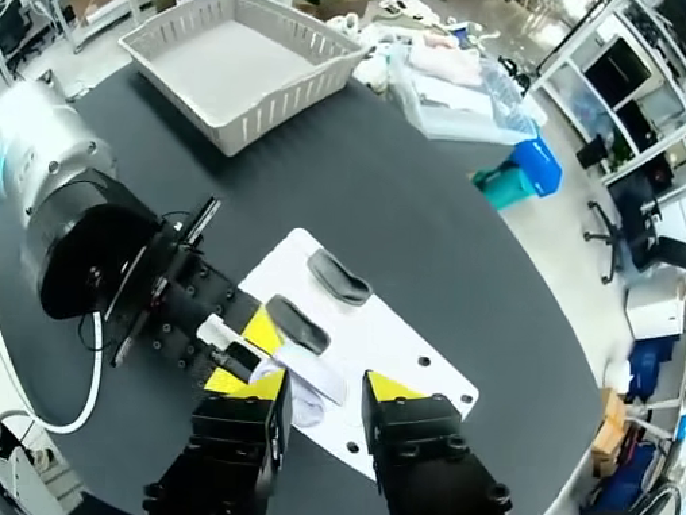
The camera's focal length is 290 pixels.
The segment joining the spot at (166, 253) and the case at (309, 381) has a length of 108 millimeters.
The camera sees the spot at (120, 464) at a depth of 190 millimeters.
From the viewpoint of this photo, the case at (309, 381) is 132 millimeters away.
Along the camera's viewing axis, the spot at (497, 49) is 2033 millimeters out.
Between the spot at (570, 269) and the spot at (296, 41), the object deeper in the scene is the spot at (570, 269).
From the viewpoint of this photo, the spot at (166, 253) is 142 millimeters away.
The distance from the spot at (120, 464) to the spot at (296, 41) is 659 millimeters.
